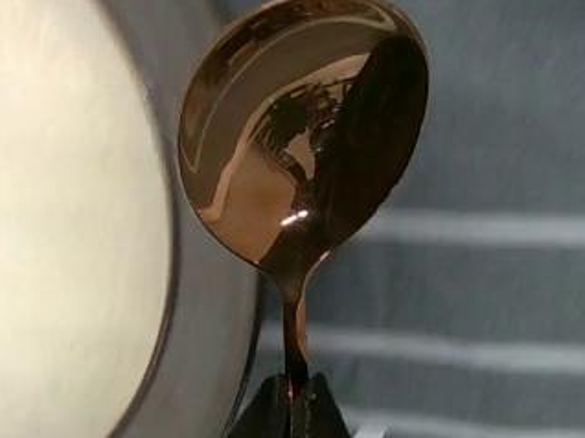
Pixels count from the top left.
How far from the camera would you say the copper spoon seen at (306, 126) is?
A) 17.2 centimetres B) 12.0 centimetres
B
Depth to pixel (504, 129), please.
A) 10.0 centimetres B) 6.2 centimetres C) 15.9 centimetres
C
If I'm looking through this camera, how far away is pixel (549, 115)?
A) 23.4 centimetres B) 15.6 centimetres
B
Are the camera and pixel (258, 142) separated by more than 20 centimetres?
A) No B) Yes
A
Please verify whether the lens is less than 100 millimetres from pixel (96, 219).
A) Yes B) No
B
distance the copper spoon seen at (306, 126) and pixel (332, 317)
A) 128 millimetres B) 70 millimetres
B
